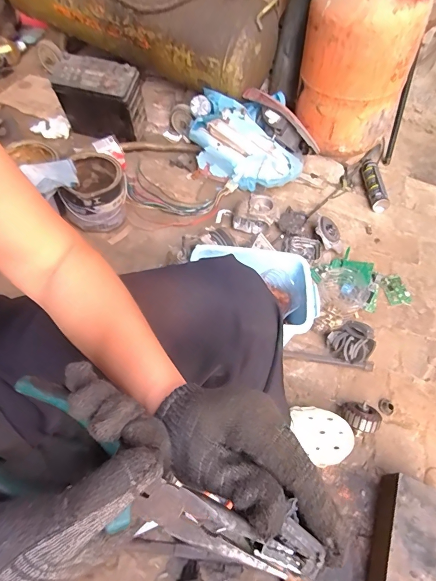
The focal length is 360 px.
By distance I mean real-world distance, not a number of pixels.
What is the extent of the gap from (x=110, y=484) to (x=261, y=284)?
0.850ft

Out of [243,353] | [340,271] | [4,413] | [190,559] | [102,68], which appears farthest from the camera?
[102,68]

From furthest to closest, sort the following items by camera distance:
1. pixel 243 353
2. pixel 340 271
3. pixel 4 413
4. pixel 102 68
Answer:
pixel 102 68 → pixel 340 271 → pixel 4 413 → pixel 243 353

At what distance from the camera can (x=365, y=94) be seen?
1020 millimetres

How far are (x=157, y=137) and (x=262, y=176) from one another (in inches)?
15.91

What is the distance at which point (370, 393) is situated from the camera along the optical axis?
81.2cm

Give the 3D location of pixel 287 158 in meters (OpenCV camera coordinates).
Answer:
(0.217, -0.410, 1.110)

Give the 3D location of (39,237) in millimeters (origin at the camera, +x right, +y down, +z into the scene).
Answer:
(-164, -48, 329)

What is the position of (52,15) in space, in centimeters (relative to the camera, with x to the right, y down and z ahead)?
(-55.6, -92.1, 120.0)

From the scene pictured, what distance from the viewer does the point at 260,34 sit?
104.9cm

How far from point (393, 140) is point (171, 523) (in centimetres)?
140.3

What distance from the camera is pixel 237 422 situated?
21.3 centimetres

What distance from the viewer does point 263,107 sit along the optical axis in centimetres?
111.7

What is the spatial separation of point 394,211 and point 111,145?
2.980 feet

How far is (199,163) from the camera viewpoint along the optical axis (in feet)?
3.641

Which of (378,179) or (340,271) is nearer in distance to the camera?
(340,271)

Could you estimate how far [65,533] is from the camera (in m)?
0.171

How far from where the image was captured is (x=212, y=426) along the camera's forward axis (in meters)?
0.220

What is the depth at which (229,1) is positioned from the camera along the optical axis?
1023 mm

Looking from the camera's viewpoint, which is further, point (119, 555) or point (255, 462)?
point (119, 555)

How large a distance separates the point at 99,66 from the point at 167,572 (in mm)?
1255

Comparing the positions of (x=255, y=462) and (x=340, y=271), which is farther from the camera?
(x=340, y=271)

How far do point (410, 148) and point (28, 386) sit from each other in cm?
150.9
